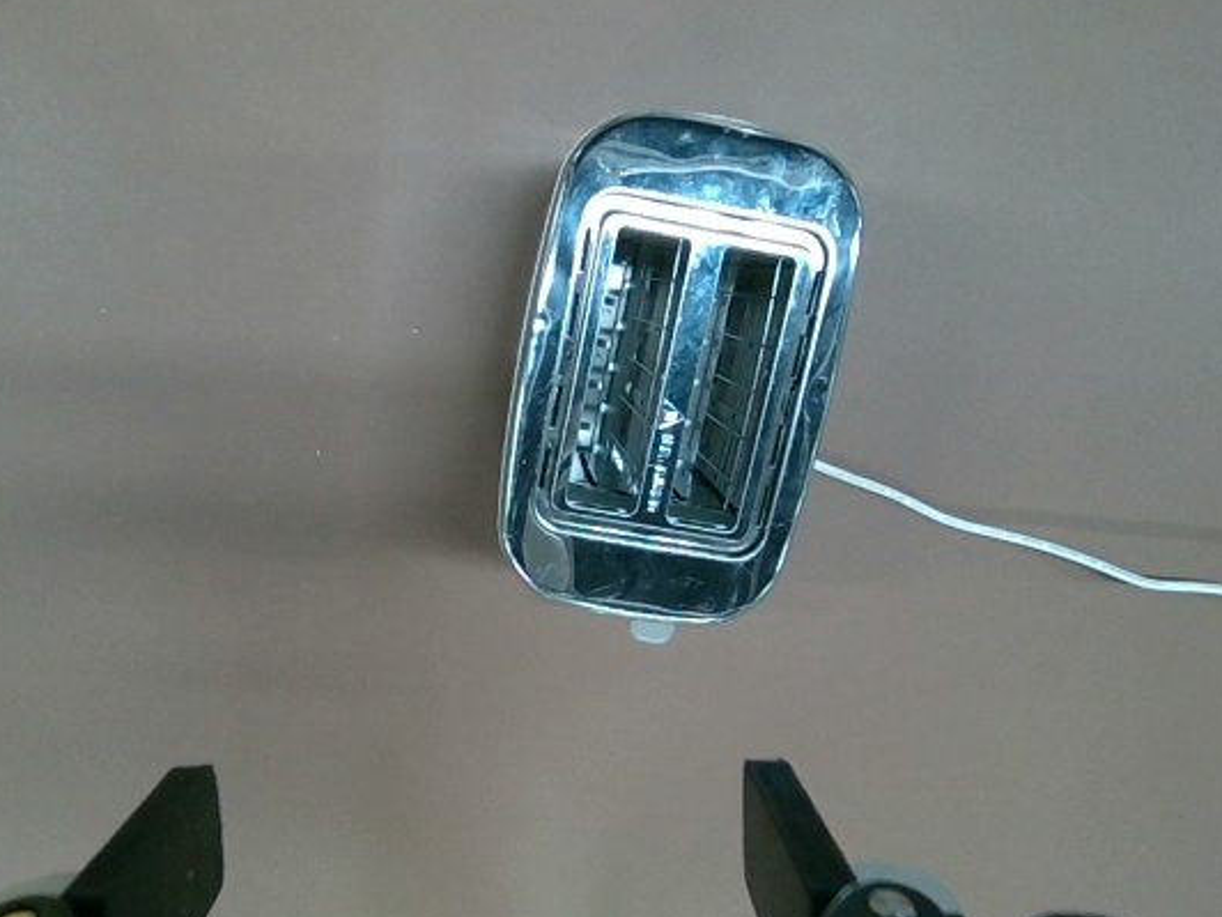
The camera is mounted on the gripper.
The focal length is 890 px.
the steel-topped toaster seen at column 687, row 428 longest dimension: 24.7 cm
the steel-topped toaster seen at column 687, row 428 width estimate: 15.5 cm
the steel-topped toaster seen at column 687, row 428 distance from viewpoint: 44.7 cm
